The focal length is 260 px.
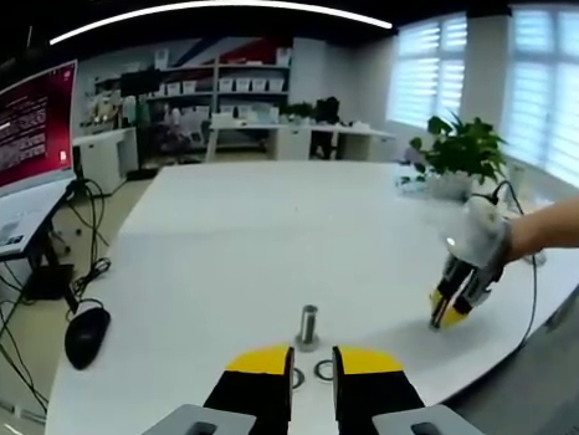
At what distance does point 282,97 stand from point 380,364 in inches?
230.25

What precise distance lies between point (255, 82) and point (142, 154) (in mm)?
2791

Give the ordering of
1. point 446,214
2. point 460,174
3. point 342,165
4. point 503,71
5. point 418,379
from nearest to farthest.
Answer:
point 418,379 < point 446,214 < point 460,174 < point 342,165 < point 503,71

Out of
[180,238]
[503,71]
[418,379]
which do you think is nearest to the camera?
[418,379]

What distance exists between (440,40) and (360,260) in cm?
390.1

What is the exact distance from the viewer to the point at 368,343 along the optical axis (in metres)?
0.329

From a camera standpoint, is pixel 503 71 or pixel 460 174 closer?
pixel 460 174

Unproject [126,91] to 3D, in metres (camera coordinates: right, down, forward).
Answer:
(-2.562, -1.969, 3.160)

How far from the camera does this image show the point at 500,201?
0.981 metres

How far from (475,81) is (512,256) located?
3124mm

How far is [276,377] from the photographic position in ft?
0.266

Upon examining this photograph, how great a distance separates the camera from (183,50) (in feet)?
14.999

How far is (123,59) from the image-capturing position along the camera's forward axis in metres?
4.246

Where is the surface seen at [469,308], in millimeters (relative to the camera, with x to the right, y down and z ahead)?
(248, 125, 287)

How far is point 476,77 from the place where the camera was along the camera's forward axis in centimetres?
214.1

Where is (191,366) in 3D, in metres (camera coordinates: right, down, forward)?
(-0.130, 0.189, 0.284)

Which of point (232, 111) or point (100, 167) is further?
point (232, 111)

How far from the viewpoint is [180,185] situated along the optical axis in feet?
3.015

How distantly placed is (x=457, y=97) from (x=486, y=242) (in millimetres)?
3375

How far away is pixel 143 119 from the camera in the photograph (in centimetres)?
357.5

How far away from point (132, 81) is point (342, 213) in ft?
13.484

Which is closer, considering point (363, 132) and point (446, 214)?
point (446, 214)

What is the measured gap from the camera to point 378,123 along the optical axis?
4434 millimetres
